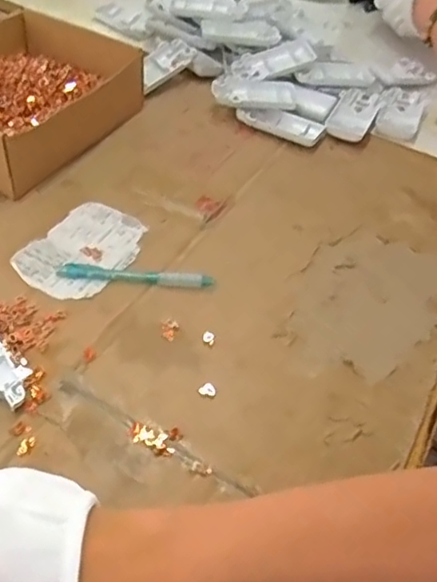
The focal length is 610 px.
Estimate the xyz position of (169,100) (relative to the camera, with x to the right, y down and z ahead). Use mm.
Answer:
(-57, -220, 698)

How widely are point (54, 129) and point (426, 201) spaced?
375 millimetres

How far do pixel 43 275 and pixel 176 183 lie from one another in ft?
0.58

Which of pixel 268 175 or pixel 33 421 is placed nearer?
pixel 33 421

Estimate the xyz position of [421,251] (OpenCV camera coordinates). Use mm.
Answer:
(190, -37, 583)

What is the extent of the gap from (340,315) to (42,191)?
30.0 centimetres

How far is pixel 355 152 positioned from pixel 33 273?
0.37 metres

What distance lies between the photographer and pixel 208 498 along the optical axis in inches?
15.40

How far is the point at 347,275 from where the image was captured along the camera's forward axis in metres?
0.55

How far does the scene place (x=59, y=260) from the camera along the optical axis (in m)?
0.51

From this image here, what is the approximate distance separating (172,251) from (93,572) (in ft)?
0.93

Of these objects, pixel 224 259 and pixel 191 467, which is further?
pixel 224 259

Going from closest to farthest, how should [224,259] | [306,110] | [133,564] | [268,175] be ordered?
[133,564] < [224,259] < [268,175] < [306,110]

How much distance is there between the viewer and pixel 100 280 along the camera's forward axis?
498mm

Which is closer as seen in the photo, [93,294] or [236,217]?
[93,294]

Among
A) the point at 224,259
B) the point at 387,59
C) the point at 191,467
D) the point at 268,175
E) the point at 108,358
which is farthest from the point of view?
the point at 387,59

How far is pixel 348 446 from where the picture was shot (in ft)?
1.41

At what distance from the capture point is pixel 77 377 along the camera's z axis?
43.4 centimetres

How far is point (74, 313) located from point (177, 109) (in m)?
0.32

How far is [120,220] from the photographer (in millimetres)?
551

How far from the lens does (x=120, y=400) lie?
1.409 ft

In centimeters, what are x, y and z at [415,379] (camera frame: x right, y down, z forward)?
(15.1, 6.8, 47.7)

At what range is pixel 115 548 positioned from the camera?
31.8 cm
